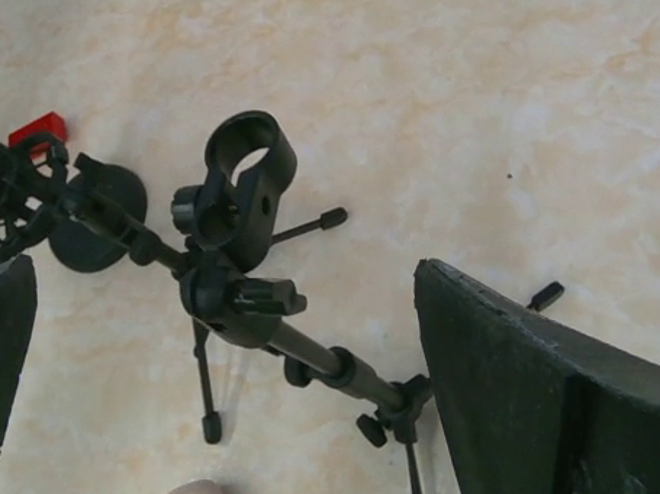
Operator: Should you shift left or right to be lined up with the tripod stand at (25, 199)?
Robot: left
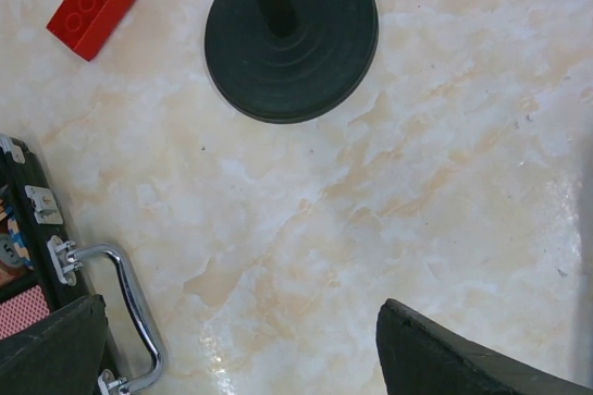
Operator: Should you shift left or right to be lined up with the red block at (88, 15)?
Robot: left
